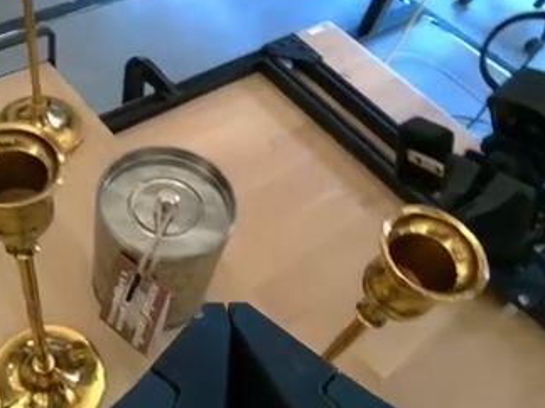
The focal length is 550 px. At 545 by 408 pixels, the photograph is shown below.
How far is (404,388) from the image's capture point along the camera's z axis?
0.53 m

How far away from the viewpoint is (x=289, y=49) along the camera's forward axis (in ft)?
2.48

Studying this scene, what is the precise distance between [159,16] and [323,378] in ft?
7.38

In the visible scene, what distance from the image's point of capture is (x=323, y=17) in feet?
7.91

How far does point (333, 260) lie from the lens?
59.3cm

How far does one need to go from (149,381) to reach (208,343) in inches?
0.63

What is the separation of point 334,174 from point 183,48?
1.55 m

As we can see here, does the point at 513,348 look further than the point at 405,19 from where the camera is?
No

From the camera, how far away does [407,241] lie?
18.4 centimetres

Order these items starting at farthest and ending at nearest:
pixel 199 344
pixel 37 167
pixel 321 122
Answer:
pixel 321 122 > pixel 37 167 > pixel 199 344

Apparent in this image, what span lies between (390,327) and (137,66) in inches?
16.26

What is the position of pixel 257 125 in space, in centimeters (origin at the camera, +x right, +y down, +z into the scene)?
(-2.1, -9.5, 68.2)

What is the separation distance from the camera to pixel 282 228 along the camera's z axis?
23.59 inches

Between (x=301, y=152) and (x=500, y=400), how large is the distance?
331 mm

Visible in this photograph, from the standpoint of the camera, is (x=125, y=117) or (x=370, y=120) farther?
(x=370, y=120)

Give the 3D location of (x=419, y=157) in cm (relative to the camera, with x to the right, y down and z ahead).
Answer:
(12.0, -3.8, 49.2)

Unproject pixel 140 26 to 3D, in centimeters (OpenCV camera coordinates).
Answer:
(-50.7, -68.3, 207.0)

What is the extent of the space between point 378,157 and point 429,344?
0.23m

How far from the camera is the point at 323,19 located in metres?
2.40

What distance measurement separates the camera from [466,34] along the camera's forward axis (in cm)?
257.8

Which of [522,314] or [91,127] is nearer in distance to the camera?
[91,127]

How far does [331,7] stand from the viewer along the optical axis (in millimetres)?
2467

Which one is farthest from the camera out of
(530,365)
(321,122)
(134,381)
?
(321,122)
